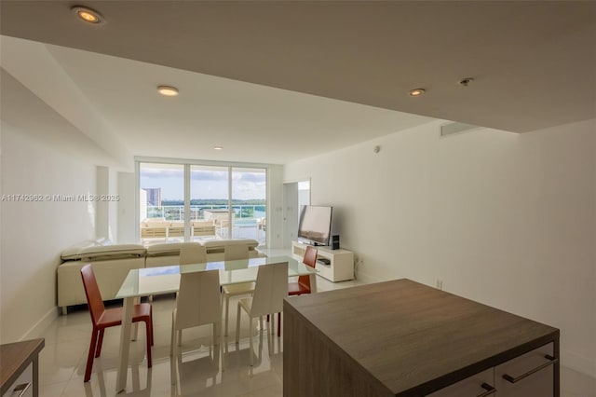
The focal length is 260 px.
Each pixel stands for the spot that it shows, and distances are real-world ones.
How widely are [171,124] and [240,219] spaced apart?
169 inches

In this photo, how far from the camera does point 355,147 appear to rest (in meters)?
4.84

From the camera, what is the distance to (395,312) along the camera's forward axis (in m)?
1.29

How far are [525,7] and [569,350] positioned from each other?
9.44 feet

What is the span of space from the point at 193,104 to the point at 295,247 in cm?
419

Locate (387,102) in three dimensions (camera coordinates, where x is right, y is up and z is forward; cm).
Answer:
(64, 68, 185)

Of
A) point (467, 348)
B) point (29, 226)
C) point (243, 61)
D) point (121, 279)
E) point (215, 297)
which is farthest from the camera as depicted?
point (121, 279)

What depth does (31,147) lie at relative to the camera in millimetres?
2760

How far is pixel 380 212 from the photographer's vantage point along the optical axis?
14.0 ft

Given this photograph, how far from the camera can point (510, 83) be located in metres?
1.50

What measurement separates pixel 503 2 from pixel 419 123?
282 cm

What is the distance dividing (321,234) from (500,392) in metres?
4.34

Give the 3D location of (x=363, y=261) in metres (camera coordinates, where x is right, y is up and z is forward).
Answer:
(1.16, -1.11, 4.61)

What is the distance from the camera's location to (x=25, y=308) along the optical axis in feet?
8.55

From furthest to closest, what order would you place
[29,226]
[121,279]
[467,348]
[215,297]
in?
[121,279] > [29,226] > [215,297] > [467,348]

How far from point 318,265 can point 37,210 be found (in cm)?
408

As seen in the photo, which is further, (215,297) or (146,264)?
(146,264)

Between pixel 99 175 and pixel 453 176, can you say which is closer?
pixel 453 176

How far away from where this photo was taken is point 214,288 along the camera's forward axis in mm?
2213

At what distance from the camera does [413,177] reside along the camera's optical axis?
3.75 meters

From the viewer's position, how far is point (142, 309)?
7.82 feet

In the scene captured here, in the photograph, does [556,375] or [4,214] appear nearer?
[556,375]

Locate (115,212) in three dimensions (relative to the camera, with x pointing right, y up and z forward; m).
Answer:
(-4.13, -0.33, 5.91)
